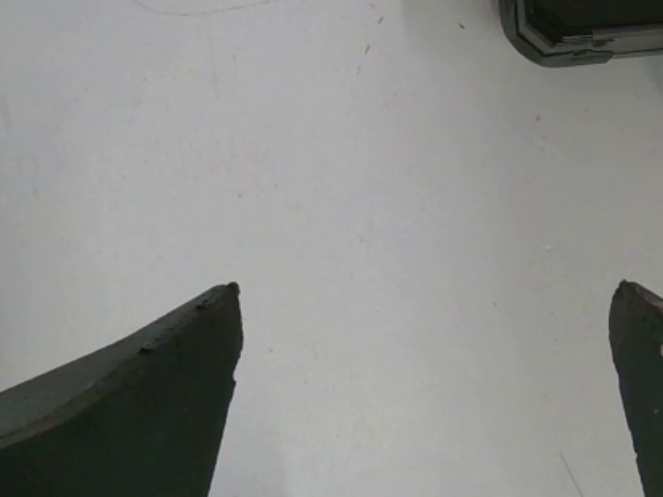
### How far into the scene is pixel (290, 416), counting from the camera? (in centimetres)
Approximately 32.2cm.

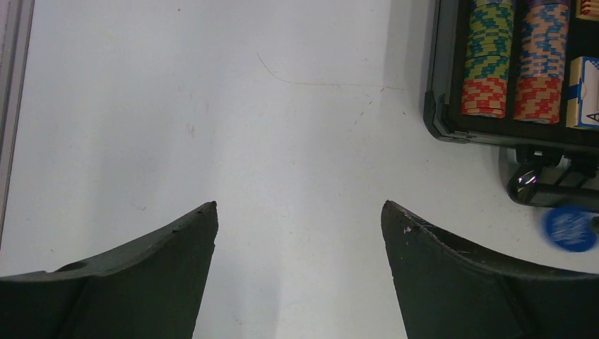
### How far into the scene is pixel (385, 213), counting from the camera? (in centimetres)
Approximately 14.1cm.

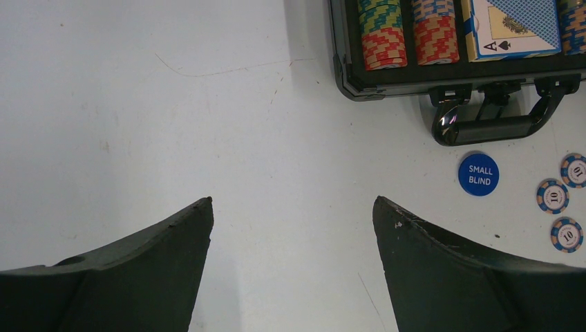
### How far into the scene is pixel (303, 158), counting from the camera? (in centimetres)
Approximately 31.7cm.

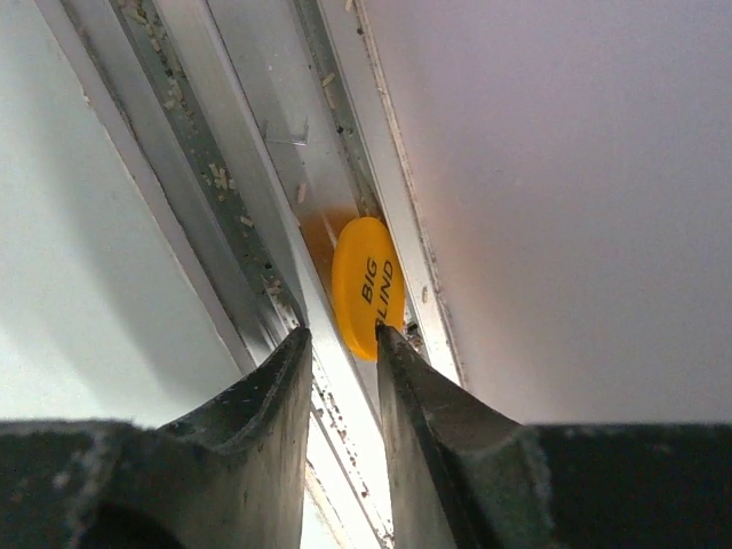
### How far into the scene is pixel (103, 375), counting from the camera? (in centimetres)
Approximately 11.5cm.

